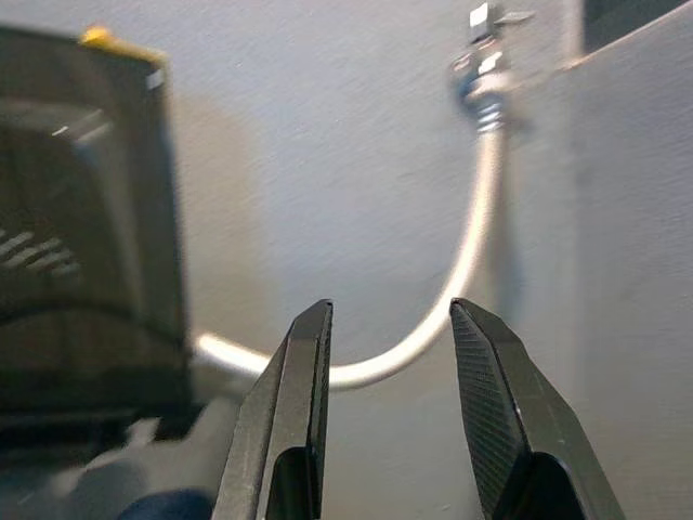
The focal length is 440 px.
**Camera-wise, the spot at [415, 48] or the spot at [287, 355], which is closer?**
the spot at [287, 355]

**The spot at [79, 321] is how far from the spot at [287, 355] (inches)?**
about 11 inches

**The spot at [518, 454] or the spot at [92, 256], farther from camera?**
the spot at [92, 256]

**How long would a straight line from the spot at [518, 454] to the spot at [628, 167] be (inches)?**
about 15 inches

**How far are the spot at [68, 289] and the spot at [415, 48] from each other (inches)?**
about 15 inches

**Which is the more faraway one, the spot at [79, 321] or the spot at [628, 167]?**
the spot at [628, 167]

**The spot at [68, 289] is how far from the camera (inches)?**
about 12 inches

